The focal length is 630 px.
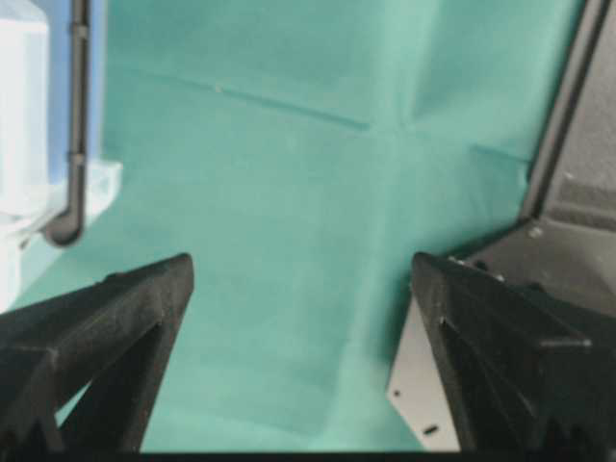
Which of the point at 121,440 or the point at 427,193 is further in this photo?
the point at 427,193

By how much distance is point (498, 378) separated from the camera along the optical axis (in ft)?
0.406

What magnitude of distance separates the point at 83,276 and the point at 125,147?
0.328 feet

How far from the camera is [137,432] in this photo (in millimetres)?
127

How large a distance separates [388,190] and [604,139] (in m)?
0.130

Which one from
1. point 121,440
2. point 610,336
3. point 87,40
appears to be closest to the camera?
point 610,336

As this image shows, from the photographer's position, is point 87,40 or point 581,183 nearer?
point 87,40

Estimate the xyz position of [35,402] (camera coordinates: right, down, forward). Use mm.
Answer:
(-38, 23, 89)

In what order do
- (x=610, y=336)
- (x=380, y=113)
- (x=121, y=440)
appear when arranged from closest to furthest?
1. (x=610, y=336)
2. (x=121, y=440)
3. (x=380, y=113)

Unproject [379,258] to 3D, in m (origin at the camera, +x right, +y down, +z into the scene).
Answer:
(0.050, 0.012, 0.412)

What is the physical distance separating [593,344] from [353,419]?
1.265 ft

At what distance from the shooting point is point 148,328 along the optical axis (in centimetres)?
13.5

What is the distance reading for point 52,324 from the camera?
10.4cm

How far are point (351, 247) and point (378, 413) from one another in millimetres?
132

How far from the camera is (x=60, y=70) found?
0.864 feet

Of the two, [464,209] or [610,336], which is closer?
[610,336]

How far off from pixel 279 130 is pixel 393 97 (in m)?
0.072

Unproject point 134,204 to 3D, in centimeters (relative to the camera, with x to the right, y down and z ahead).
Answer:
(-11.2, -2.3, 41.1)

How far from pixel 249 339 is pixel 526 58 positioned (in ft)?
0.838

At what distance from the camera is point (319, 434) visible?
1.537 feet

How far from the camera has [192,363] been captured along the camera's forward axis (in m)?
0.454

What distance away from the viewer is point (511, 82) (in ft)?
1.193

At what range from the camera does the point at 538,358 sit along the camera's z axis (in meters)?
0.093
